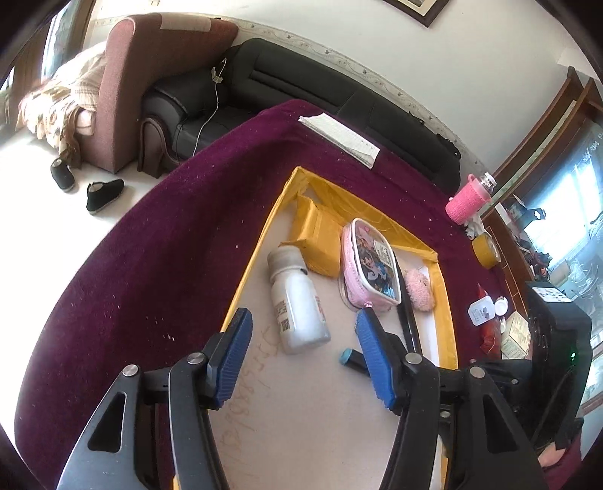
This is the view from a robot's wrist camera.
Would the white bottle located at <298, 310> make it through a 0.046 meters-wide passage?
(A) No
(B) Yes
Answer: B
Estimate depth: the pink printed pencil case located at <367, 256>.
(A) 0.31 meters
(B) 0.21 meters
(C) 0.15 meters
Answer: B
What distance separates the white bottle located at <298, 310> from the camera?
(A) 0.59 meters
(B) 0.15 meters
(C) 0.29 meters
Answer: B
